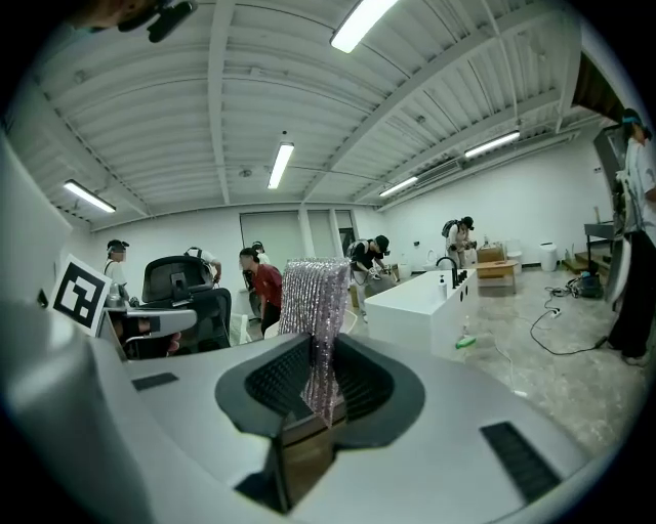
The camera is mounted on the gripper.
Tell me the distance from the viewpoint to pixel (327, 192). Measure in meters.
Around 4.052 meters.
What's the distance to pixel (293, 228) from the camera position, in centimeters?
The camera is 400.1 centimeters from pixel (293, 228).
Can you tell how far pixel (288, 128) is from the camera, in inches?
66.2 inches or so.
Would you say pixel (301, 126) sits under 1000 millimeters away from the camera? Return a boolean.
False
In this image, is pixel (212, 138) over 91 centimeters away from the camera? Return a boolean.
True
